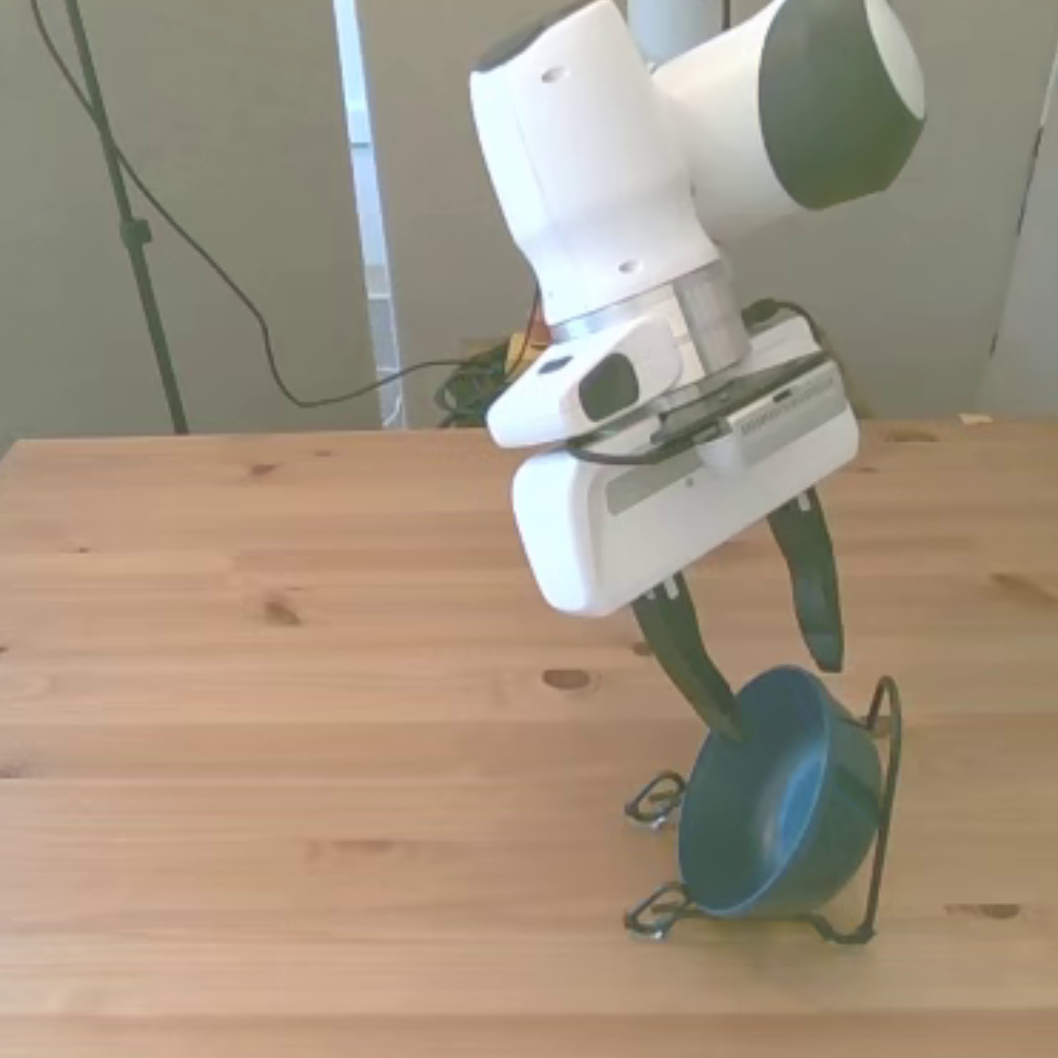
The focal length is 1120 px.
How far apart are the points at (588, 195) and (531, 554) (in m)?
0.161
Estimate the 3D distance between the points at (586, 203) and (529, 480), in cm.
12.3
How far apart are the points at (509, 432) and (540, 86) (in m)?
0.149
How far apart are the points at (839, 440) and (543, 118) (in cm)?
22.6
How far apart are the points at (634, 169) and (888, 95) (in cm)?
11.9
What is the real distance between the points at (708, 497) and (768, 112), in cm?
17.7
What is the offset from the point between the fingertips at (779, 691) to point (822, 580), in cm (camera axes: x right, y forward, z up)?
2.3, 0.5, 5.6
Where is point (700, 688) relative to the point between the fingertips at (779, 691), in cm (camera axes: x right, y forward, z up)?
-4.7, -3.9, 0.8
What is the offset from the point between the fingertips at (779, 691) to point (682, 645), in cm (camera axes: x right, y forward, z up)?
-5.6, -4.6, 2.9
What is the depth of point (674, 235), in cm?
50.0
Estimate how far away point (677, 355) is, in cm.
49.8
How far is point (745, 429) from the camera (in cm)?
54.8
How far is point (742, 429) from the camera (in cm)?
54.9
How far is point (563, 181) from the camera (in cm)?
48.8
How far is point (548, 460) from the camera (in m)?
0.492
